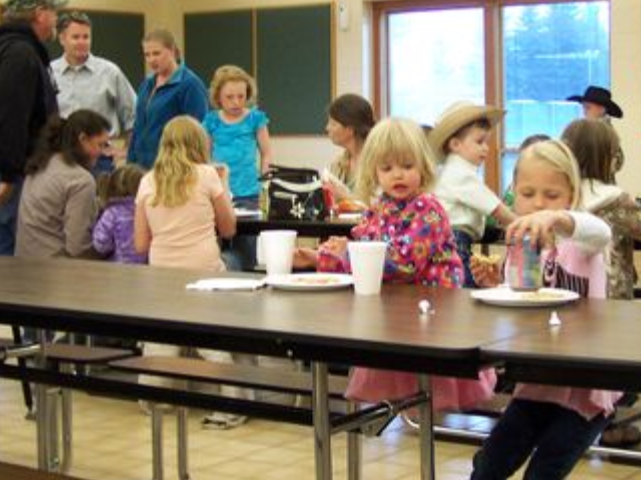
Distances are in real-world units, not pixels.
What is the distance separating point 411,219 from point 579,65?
737cm

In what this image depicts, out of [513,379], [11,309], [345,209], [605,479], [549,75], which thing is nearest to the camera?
[513,379]

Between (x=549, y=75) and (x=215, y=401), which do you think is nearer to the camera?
(x=215, y=401)

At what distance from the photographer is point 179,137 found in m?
5.03

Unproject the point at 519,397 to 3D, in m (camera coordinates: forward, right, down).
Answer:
(2.97, 0.43, 0.34)

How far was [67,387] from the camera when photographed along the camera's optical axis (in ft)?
11.9

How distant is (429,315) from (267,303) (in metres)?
0.43

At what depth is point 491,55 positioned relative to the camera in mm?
10837

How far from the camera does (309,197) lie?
18.5ft

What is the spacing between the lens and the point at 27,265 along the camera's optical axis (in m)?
4.07

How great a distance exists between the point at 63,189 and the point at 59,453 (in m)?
1.16

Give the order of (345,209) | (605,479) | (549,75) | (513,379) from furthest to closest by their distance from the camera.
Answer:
(549,75)
(345,209)
(605,479)
(513,379)

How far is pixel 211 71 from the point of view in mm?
12112

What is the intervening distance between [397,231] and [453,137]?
0.90 m

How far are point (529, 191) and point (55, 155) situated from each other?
2.84 metres

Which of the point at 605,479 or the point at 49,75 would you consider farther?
the point at 49,75

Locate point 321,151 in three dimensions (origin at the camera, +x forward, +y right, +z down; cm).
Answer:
(1151, 1, -74)

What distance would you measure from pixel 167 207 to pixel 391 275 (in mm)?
1749

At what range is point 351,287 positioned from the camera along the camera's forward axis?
3283 mm

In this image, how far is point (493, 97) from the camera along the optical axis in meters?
10.9

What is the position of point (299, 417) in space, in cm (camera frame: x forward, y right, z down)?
(317, -5, 40)

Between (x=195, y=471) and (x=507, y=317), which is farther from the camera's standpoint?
(x=195, y=471)

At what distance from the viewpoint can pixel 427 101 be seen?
1129cm
